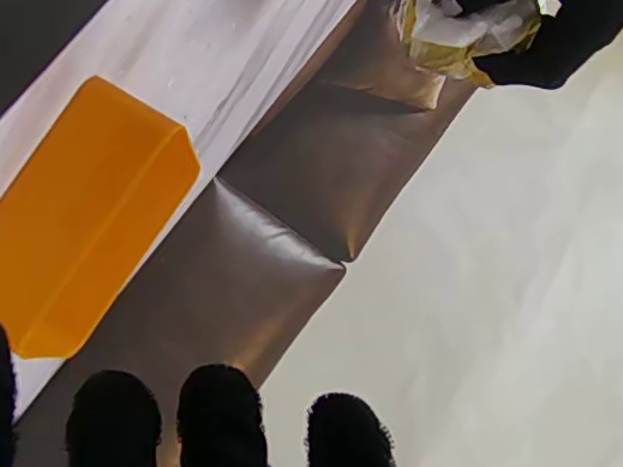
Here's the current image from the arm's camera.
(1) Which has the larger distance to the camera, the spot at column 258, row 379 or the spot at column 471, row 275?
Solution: spot at column 471, row 275
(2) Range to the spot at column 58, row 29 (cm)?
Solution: 27.9
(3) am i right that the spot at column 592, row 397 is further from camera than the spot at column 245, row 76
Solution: Yes.
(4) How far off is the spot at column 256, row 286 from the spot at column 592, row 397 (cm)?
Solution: 39.5
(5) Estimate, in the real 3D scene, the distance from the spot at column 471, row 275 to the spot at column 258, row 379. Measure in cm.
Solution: 28.7
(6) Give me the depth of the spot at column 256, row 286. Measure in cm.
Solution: 73.9
